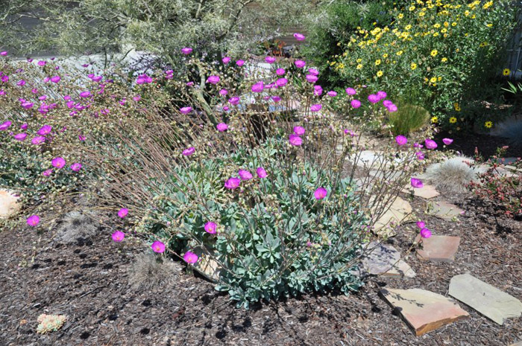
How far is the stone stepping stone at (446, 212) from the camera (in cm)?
351.6
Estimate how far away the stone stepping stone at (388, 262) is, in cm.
282.4
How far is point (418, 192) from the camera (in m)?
3.92
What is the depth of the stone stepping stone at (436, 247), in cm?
304.1
